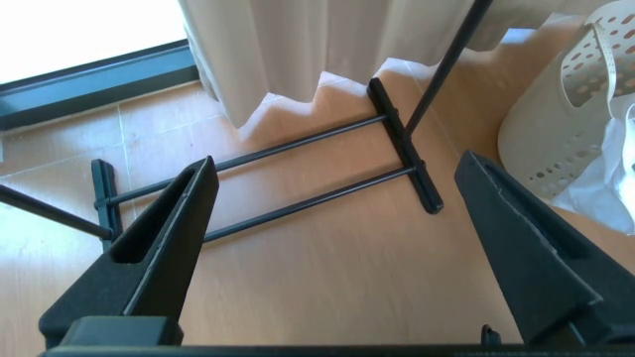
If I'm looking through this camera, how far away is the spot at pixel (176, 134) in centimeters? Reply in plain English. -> Looks like 87 centimeters.
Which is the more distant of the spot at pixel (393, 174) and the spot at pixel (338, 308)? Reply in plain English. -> The spot at pixel (393, 174) is more distant.
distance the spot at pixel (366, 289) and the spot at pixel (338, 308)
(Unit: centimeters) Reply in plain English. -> 8 centimeters or so.
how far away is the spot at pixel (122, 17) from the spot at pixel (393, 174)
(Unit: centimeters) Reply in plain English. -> It's about 78 centimeters.
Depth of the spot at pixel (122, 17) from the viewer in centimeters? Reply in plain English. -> I'd say 80 centimeters.
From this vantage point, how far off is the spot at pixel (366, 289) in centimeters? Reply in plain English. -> I'd estimate 74 centimeters.
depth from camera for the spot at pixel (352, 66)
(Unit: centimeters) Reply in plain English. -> The camera is 88 centimeters from the spot at pixel (352, 66).
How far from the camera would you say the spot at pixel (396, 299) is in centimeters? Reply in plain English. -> The spot at pixel (396, 299) sits about 73 centimeters away.
